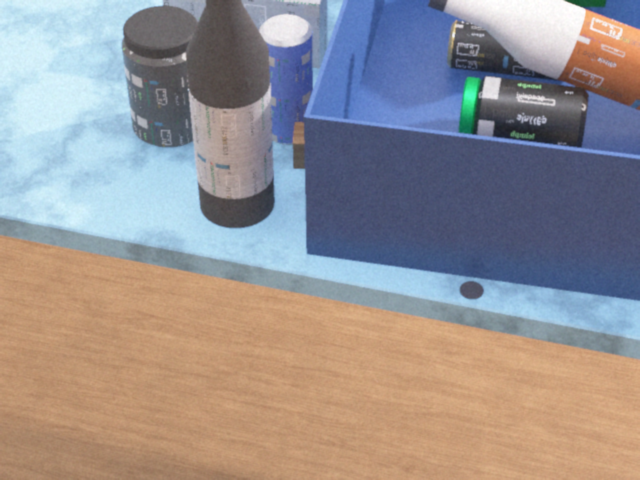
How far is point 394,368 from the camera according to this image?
2.403m

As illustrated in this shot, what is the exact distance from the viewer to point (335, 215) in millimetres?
1228

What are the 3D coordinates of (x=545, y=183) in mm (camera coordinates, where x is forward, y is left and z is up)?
(1150, -198, 49)

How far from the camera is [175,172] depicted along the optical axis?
4.458 feet

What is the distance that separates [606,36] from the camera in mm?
1318

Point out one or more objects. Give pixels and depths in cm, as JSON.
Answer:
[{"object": "jar", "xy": [159, 74], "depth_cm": 131.3}, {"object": "coin", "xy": [471, 290], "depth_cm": 123.3}]

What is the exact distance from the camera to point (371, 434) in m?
2.296

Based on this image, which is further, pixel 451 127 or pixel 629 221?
pixel 451 127

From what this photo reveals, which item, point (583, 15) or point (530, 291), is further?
point (583, 15)

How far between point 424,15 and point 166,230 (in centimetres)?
45.6

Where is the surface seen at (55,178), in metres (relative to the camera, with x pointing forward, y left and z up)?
(1.353, 0.273, 0.063)

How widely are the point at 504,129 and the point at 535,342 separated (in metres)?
1.178

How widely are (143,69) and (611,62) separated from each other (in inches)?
18.47

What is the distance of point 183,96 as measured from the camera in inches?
52.74

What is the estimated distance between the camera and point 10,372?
7.880ft

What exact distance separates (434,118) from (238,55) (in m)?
0.320

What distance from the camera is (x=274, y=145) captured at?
4.557ft

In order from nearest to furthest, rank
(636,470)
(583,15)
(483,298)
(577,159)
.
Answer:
(577,159) < (483,298) < (583,15) < (636,470)
